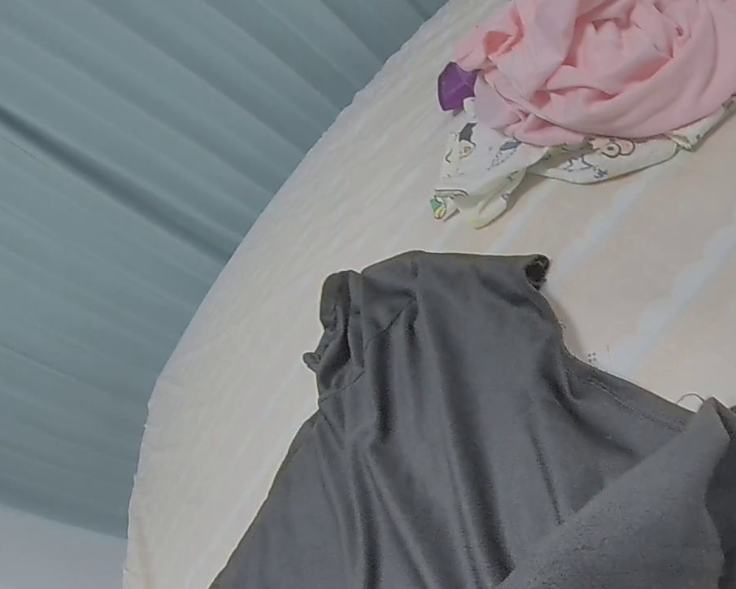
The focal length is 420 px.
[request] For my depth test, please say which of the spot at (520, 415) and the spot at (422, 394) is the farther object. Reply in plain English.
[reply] Between the spot at (520, 415) and the spot at (422, 394), the one lying at greater depth is the spot at (422, 394).
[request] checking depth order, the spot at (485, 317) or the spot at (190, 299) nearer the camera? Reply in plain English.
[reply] Between the spot at (190, 299) and the spot at (485, 317), the nearer to the camera turns out to be the spot at (485, 317).
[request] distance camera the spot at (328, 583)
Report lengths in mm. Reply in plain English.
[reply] Relative to the camera, the spot at (328, 583) sits at a depth of 272 millimeters.
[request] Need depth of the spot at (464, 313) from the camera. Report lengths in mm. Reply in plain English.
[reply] From where the picture was taken, the spot at (464, 313) is about 299 millimeters away.
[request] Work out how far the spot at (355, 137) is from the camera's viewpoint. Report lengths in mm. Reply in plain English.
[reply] The z-distance from the camera to the spot at (355, 137) is 892 millimeters.
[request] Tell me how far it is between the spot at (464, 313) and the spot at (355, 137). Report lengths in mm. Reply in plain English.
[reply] The 3D distance between the spot at (464, 313) and the spot at (355, 137) comes to 687 millimeters.
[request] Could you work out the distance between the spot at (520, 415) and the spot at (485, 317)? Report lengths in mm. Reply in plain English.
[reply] A straight line from the spot at (520, 415) to the spot at (485, 317) would be 84 millimeters long.
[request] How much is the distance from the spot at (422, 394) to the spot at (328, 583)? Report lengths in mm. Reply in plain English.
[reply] The spot at (422, 394) and the spot at (328, 583) sit about 159 millimeters from each other.
